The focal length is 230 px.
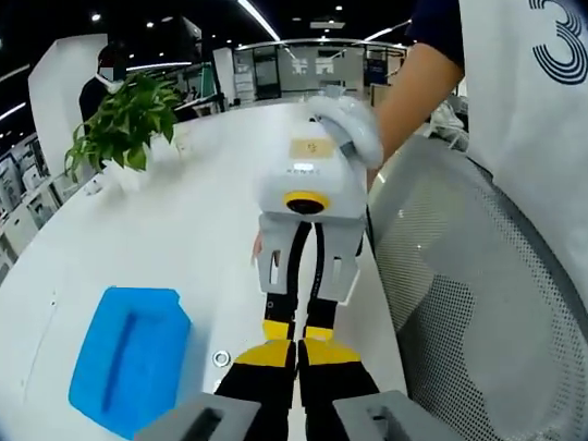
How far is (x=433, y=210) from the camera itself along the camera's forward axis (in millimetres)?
254

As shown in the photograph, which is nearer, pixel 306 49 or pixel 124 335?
pixel 124 335

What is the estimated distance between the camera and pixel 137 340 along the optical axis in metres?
0.207

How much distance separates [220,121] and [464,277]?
1417 millimetres

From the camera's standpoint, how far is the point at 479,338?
14.3 cm

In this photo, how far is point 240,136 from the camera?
0.873 metres

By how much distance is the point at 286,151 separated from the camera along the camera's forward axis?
123mm

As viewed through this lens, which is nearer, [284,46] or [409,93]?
[409,93]

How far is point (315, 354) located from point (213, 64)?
6.385ft

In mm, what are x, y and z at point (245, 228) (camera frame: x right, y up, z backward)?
(-80, -12, -375)

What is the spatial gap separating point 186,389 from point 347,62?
22.033 feet

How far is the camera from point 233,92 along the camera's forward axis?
220.35 inches

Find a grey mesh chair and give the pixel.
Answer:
(487,334)

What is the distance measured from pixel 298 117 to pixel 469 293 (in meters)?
1.123

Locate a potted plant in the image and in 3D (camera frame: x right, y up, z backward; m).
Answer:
(122, 121), at (-0.421, 0.255, -0.413)

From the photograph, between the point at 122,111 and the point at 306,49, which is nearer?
the point at 122,111

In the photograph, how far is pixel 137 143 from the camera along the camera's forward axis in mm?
489

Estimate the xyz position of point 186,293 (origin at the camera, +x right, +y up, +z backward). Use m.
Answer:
(-0.143, -0.095, -0.271)

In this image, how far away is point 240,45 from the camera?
476.7 cm
